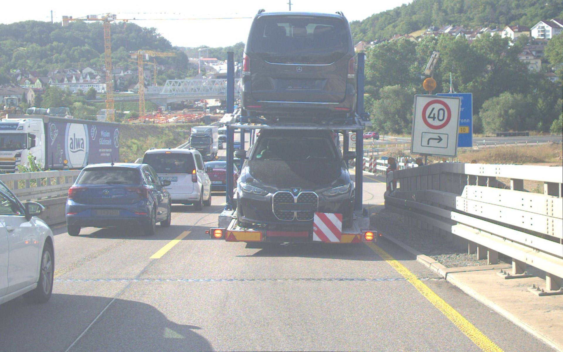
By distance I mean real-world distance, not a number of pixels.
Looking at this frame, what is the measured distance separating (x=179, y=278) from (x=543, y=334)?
17.7 feet

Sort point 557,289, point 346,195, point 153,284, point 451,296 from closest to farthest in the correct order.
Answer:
point 557,289 < point 451,296 < point 153,284 < point 346,195

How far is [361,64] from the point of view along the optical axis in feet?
50.9

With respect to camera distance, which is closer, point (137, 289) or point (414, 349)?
point (414, 349)

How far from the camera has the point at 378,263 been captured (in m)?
14.4

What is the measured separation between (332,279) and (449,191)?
5830 mm

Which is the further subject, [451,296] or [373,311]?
[451,296]

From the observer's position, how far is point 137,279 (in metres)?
12.5

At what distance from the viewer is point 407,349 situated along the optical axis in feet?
26.1

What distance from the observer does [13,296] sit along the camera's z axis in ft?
28.4

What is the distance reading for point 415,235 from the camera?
1864 centimetres

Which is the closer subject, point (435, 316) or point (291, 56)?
point (435, 316)

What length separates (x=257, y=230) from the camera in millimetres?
15360

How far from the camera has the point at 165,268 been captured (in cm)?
1360

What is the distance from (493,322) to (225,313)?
2.54 metres

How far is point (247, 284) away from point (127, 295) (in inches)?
63.3

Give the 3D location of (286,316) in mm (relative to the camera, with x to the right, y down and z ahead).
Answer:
(61, 1355, 9479)

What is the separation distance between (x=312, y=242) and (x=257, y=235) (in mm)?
834

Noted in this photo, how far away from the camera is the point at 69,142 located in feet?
201

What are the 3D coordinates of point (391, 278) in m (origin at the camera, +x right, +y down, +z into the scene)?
(1.40, 1.32, 12.62)

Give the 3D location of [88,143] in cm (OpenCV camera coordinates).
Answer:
(-1227, -187, 6455)

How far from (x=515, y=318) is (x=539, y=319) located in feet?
0.82

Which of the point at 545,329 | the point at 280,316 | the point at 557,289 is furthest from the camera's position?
the point at 557,289
